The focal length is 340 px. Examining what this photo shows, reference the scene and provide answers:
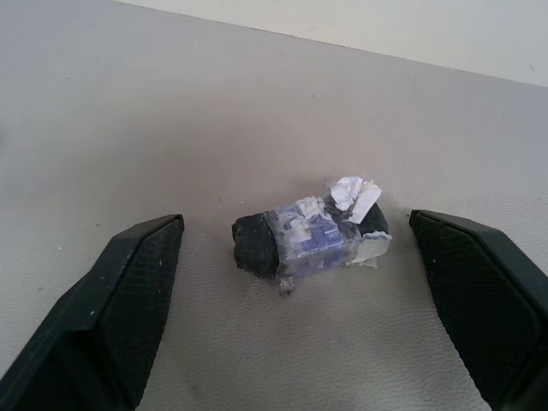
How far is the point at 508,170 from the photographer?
119 millimetres

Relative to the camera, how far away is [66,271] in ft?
0.32

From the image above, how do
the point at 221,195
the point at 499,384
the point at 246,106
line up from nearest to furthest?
the point at 499,384 < the point at 221,195 < the point at 246,106

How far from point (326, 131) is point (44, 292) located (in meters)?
0.11

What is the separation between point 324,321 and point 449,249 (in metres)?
0.04

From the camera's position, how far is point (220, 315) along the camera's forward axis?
0.09m

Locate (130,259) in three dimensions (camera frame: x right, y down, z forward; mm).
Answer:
(-27, 11, 66)

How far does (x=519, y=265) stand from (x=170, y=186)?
9.8 cm

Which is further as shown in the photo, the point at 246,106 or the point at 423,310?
the point at 246,106

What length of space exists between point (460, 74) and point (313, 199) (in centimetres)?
11.4

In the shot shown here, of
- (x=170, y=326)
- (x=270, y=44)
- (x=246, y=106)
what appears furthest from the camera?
(x=270, y=44)

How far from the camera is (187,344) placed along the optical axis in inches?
3.36

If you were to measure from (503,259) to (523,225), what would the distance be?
5.4 centimetres

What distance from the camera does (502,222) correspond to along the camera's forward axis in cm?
10.7

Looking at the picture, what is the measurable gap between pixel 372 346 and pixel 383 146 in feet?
0.24

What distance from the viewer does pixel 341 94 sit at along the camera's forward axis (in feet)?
0.48

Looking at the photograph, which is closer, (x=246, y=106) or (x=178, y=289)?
(x=178, y=289)

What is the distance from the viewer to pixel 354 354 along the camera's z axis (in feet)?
0.27

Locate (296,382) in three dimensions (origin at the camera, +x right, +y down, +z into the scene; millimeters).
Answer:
(7, 42, 80)

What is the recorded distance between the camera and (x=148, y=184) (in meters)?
0.12

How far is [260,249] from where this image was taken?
8.4 cm

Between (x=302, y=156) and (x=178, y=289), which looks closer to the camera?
(x=178, y=289)

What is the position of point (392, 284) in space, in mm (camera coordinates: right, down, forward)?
(35, 23, 96)
